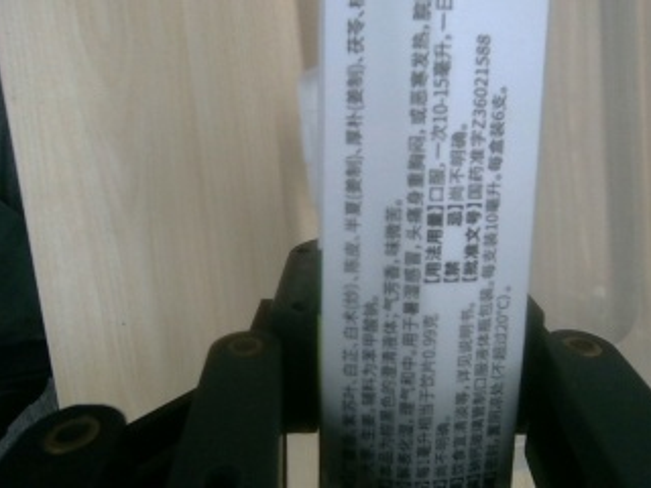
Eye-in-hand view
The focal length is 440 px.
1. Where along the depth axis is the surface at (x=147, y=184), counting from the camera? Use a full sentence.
The range from the camera to the surface at (x=147, y=184) is 27.7 cm.
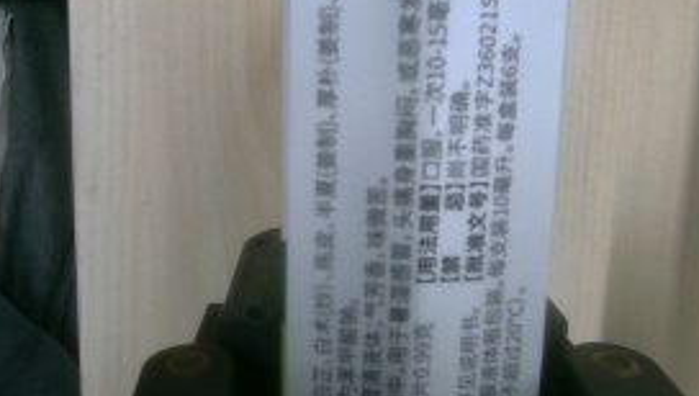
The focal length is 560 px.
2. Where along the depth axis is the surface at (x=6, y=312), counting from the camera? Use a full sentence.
The range from the camera to the surface at (x=6, y=312) is 22.1 cm.
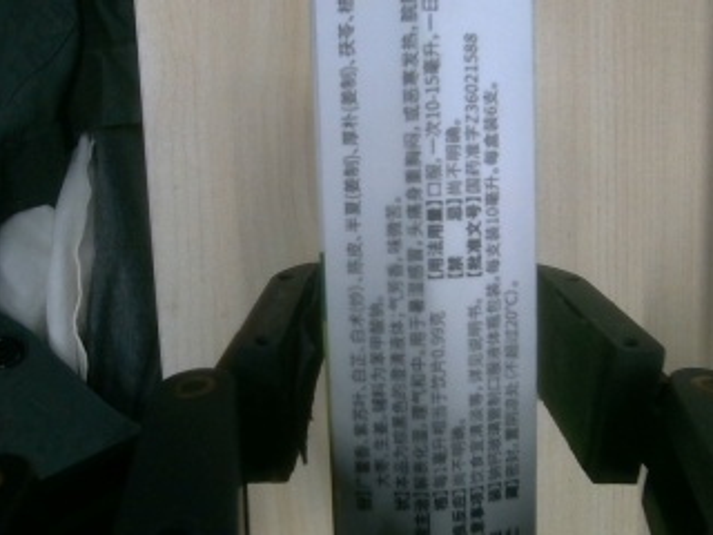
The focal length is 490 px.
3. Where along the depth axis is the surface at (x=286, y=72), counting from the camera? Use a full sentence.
The range from the camera to the surface at (x=286, y=72) is 14.7 cm.
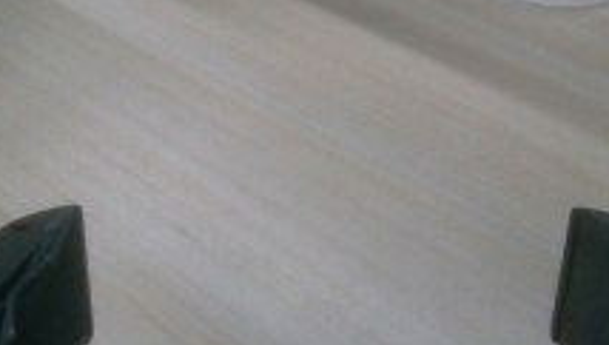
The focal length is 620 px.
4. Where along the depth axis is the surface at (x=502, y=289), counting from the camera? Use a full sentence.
The range from the camera to the surface at (x=502, y=289) is 14.7 cm.
